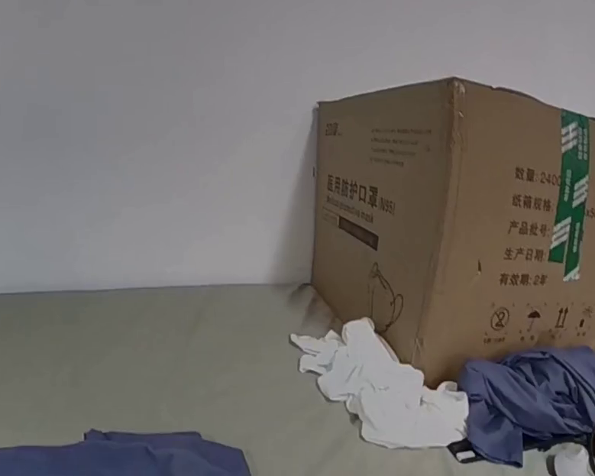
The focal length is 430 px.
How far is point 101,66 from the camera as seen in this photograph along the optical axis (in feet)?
3.21

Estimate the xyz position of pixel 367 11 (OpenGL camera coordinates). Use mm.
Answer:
(219, 628, -1127)

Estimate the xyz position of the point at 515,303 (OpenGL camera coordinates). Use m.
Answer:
(0.367, -0.094, -0.676)

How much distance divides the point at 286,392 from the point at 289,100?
76.7 cm

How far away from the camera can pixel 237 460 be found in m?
0.47

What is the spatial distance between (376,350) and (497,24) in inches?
44.85

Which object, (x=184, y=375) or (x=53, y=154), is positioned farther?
(x=53, y=154)

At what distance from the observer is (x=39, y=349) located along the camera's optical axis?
70.3 cm

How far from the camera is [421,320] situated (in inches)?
26.14

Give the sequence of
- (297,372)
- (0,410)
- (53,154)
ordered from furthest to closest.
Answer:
(53,154)
(297,372)
(0,410)

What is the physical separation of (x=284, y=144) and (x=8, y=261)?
0.82 metres

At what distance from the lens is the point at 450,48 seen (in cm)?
121.0

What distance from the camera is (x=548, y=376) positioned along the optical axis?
60.6 cm

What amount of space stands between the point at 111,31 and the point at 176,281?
0.69 metres

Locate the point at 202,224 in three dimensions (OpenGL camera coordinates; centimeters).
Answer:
(-24.8, 3.9, -113.6)

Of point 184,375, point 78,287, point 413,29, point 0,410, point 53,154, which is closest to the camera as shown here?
point 0,410

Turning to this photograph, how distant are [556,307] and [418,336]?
0.28m

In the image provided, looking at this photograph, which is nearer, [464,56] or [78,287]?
[78,287]

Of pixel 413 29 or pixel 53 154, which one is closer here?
pixel 53 154

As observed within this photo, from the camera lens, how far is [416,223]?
0.69 meters

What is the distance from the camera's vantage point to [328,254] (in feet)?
3.57

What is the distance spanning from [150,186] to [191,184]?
0.353ft

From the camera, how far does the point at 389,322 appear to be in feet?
2.50
